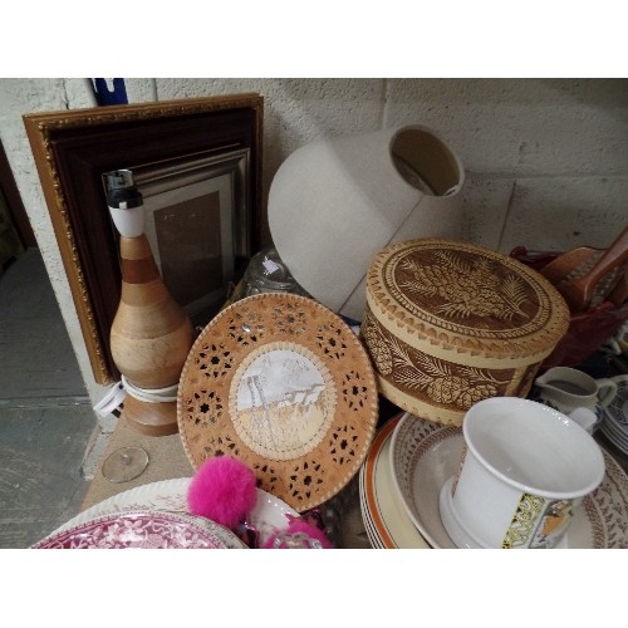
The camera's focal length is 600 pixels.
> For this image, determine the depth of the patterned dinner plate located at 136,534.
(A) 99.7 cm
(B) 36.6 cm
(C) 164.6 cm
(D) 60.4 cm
D
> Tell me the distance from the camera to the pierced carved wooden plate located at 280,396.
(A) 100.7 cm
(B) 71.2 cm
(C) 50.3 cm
B
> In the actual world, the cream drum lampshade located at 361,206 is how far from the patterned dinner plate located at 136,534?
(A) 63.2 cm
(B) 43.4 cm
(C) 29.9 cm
B
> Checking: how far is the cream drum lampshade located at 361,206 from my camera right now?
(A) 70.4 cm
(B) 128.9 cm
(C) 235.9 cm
A
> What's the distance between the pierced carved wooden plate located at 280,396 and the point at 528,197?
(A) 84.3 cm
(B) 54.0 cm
B
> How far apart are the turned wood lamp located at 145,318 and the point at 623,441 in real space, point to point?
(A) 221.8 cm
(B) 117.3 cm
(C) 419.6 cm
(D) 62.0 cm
D
